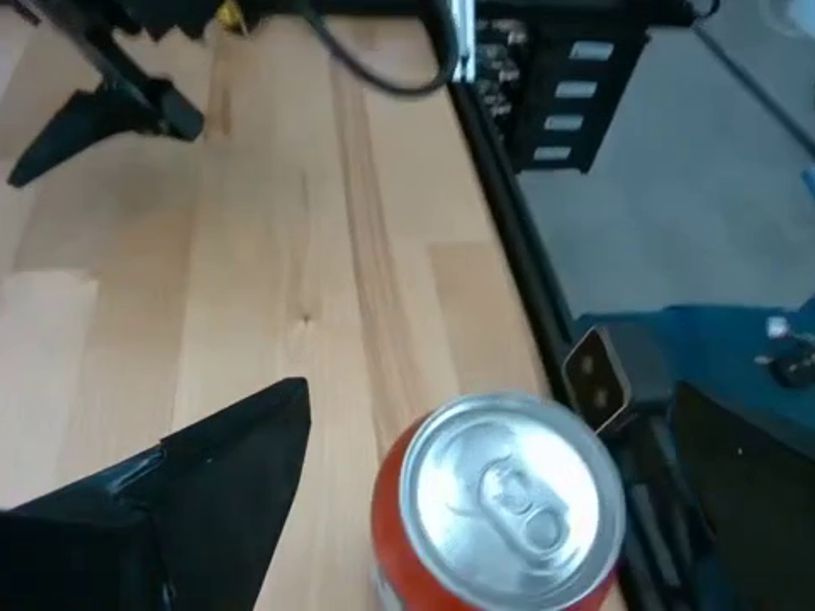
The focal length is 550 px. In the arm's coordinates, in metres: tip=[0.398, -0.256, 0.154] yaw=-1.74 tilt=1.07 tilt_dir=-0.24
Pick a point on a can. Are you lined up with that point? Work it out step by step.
Can: at (498, 498)
Going straight down, the gripper lands at: (448, 474)
Offset right in the image: about 0.012 m
Offset up in the image: about -0.005 m
Image right, in the arm's axes = (cos(yaw), sin(yaw)) = (cos(-1.74), sin(-1.74)) = (-0.168, -0.986)
Image up, in the arm's axes = (-sin(yaw), cos(yaw)) = (0.986, -0.168)
Move = offset right * image right + offset up * image up = 0.012 * (-0.168, -0.986) + (-0.005) * (0.986, -0.168) = (-0.007, -0.011) m
Target = tip + move = (0.398, -0.256) + (-0.007, -0.011) = (0.391, -0.267) m
Length of the move = sqrt((-0.007)^2 + (-0.011)^2) = 0.013 m
Lined up (within 0.02 m)? 0.013 < 0.02, so yes
